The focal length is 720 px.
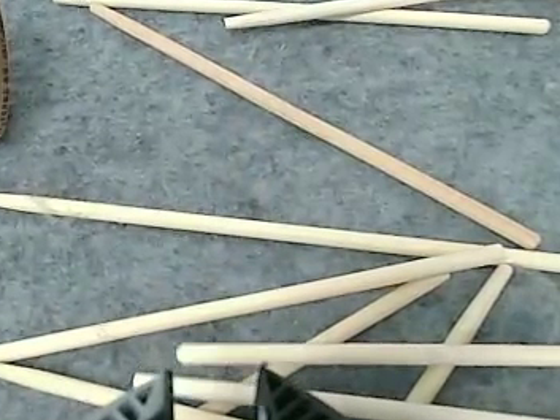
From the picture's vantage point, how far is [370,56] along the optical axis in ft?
0.844

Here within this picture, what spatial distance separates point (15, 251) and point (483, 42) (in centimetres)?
17.3

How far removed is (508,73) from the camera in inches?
9.99

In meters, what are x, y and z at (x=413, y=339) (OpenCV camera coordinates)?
(0.036, 0.035, 0.197)

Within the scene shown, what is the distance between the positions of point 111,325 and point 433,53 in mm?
145

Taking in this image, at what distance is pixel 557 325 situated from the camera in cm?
20.2

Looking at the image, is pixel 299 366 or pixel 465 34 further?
pixel 465 34

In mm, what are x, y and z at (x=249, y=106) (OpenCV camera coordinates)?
(-10, -35, 245)

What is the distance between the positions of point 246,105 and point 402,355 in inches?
4.00

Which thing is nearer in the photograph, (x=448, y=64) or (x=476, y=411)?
(x=476, y=411)

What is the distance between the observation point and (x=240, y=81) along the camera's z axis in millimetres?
249

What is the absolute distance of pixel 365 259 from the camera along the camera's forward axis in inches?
8.37

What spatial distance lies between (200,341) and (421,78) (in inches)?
4.71

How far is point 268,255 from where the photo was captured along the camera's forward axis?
8.48 inches

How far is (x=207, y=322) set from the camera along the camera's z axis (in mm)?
202

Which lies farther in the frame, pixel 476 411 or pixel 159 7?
pixel 159 7

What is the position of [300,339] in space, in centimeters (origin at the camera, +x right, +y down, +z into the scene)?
(0.6, 3.6, 19.8)

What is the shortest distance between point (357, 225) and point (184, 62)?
0.086m

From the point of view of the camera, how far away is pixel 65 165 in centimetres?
23.1

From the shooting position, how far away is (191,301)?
208mm

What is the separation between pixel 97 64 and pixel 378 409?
153mm
